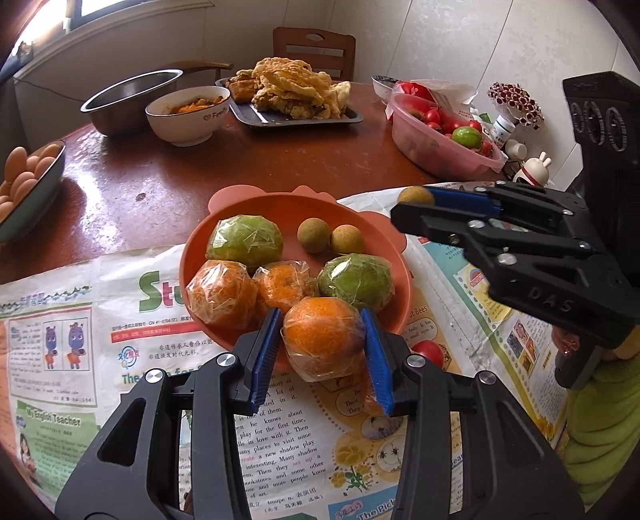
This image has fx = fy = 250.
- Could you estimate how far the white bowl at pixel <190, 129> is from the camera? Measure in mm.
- ~229 millimetres
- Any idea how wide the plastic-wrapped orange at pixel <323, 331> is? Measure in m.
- ~0.035 metres
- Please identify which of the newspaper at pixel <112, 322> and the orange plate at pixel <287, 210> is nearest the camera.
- the newspaper
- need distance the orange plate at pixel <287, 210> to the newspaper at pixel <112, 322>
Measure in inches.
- ~6.5 inches
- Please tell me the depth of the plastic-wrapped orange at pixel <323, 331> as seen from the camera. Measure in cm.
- ~9.8 centimetres
